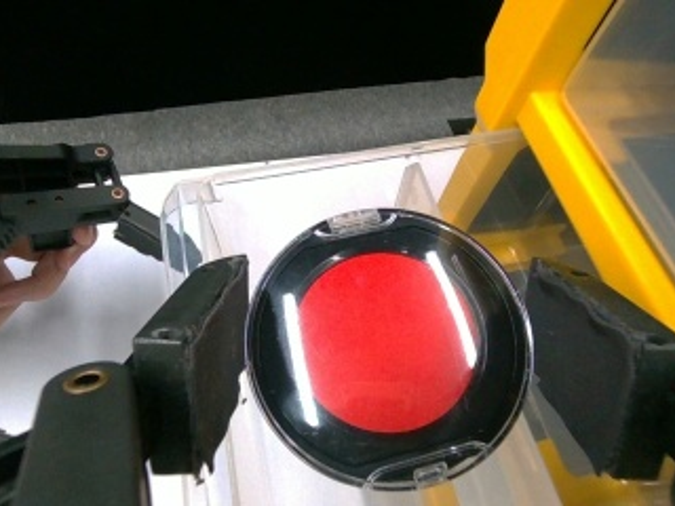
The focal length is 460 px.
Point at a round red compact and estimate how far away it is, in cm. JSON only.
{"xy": [389, 332], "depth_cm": 8.3}
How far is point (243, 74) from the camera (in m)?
1.051
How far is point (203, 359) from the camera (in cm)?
7.1
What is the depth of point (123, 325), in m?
0.306
